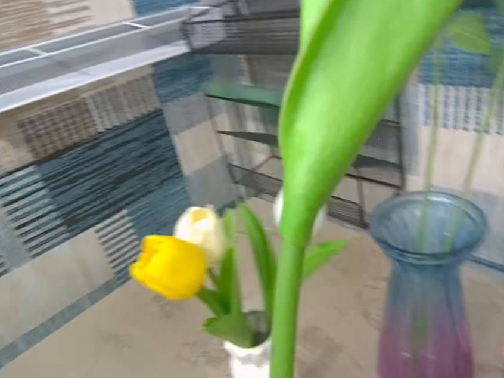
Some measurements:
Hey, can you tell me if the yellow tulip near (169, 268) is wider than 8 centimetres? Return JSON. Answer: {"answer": false}
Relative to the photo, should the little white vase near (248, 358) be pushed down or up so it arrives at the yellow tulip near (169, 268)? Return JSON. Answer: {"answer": "up"}
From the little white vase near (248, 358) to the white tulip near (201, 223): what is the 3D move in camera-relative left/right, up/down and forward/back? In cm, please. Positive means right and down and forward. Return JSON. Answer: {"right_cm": -2.6, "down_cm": -10.6, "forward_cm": -7.5}
